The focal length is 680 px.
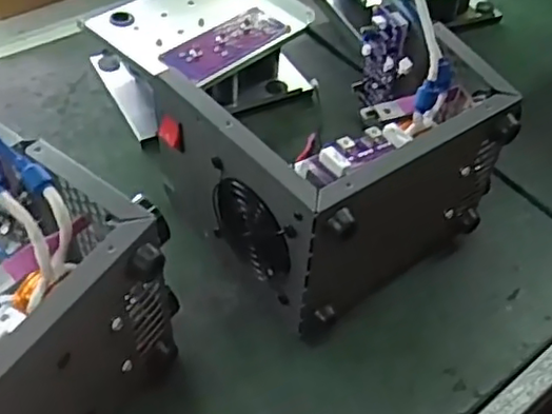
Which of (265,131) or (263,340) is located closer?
(263,340)

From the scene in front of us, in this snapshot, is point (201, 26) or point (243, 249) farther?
point (201, 26)

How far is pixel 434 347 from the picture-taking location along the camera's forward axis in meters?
0.540

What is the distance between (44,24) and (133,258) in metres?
0.506

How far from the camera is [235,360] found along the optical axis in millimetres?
509

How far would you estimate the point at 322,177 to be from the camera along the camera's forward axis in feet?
1.556

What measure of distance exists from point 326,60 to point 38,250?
17.04 inches

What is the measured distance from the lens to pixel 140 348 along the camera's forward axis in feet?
1.559

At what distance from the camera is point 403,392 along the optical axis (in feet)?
1.682

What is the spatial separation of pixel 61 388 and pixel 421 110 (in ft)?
1.069

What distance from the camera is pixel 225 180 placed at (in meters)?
0.500

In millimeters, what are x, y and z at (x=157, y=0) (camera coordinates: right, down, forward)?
(-126, -221, 725)

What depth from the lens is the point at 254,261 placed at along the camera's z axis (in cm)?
51.8

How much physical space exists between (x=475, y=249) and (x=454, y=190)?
0.086 meters

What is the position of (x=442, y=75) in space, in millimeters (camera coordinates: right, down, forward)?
(130, -103, 524)

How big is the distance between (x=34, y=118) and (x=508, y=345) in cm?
49.1

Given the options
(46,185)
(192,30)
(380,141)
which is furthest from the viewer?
(192,30)

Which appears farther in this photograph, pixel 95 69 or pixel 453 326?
pixel 95 69

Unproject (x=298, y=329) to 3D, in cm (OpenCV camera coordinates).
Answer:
(1.8, 9.5, 52.8)

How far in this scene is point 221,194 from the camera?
514mm

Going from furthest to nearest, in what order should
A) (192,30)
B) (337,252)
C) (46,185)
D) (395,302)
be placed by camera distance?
1. (192,30)
2. (395,302)
3. (337,252)
4. (46,185)

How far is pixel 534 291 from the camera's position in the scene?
573 mm

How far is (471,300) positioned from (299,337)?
0.158 m
